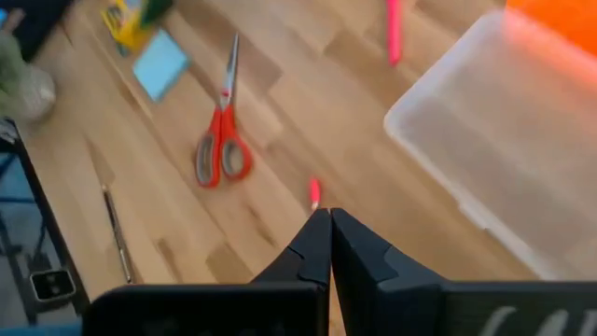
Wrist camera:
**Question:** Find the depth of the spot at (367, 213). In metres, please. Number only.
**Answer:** 0.294

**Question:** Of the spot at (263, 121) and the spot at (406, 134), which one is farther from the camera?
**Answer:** spot at (263, 121)

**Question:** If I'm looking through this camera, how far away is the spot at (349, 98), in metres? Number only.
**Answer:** 0.319

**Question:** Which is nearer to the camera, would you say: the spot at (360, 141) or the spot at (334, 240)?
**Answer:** spot at (334, 240)

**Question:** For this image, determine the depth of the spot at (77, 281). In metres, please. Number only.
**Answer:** 0.413

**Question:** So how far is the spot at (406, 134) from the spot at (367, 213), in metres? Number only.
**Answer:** 0.084

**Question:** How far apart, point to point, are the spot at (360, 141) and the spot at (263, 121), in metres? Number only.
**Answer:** 0.117

